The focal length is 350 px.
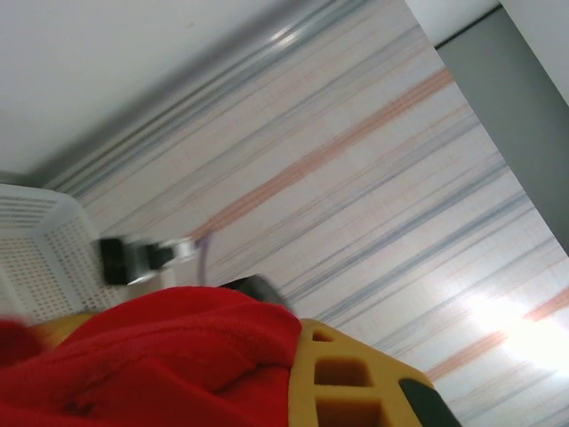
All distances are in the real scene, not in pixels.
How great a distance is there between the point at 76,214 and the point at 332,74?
2.070 feet

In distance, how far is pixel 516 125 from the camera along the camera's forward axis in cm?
183.8

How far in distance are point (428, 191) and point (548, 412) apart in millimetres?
527

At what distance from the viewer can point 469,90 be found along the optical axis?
1.859m

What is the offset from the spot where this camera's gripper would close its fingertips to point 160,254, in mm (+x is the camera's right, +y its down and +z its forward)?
(-100, 2, 191)

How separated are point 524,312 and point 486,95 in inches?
60.03

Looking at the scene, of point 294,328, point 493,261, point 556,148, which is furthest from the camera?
point 556,148

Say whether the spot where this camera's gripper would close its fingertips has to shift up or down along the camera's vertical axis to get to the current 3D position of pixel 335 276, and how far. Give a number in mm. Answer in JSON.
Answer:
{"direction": "down", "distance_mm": 106}

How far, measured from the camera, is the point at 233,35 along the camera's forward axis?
74.4 centimetres

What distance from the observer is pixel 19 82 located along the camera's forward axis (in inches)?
20.84

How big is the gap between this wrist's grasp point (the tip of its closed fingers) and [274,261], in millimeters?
666

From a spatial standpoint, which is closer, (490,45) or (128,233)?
(128,233)

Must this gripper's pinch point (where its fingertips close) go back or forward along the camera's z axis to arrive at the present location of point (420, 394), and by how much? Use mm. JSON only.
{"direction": "back", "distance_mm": 35}

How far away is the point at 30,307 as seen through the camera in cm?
62.6

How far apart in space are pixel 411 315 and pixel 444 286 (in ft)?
0.303

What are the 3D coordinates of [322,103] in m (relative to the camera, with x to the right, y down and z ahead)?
(0.088, -0.229, 0.738)

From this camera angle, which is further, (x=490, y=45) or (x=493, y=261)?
(x=490, y=45)

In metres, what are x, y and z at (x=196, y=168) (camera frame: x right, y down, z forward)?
(-0.184, -0.093, 0.760)

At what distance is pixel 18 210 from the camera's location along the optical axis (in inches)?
25.76

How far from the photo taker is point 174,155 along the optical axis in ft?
2.501

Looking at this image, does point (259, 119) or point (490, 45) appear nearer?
point (259, 119)

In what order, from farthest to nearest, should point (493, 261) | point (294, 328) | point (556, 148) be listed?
point (556, 148), point (493, 261), point (294, 328)

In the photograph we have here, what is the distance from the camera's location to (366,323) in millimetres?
745

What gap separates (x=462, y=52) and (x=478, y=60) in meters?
0.093

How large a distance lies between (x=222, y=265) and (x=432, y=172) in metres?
0.492

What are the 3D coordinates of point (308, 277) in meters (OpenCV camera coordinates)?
(0.061, 0.142, 0.751)

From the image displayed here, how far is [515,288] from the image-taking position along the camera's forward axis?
0.723 m
